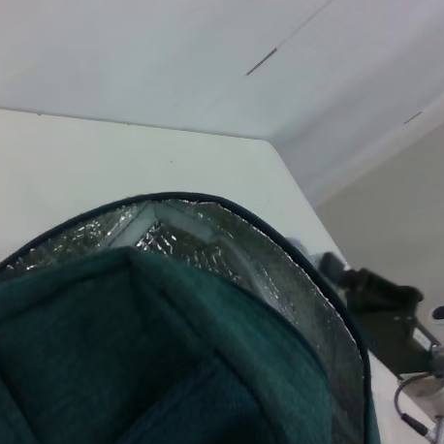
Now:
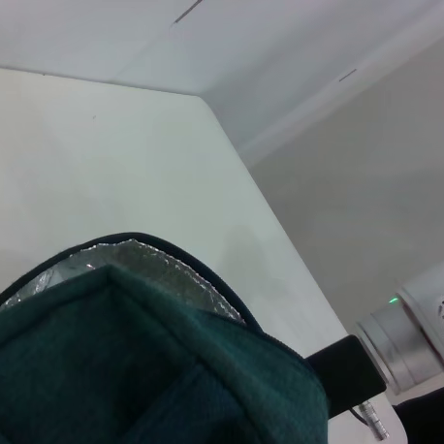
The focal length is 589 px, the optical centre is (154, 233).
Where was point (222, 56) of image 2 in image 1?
[289, 103]
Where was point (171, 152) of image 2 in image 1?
[240, 193]
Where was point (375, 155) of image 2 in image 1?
[443, 197]
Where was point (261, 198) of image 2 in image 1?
[327, 237]
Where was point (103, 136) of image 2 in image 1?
[179, 178]
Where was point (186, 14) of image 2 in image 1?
[257, 66]
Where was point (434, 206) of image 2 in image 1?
out of view
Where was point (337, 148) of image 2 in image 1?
[404, 190]
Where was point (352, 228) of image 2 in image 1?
[421, 269]
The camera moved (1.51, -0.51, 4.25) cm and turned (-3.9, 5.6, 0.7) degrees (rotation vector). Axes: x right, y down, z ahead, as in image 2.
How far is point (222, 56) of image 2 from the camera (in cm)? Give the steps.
In image 1: (289, 103)
Lens distortion: small
Corrected for the turn = (289, 103) rotated by (3.9, -5.6, -0.7) degrees = (230, 62)
Shift in x = 230 - 222 = 8 px, too small to triangulate
Depth by eye ~ 76.8 cm
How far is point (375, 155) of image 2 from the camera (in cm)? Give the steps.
In image 1: (443, 197)
Lens distortion: small
Corrected for the turn = (443, 197) rotated by (3.9, -5.6, -0.7) degrees = (376, 156)
Shift in x = 376 - 375 = 1 px, too small to triangulate
Depth by eye ~ 129.3 cm
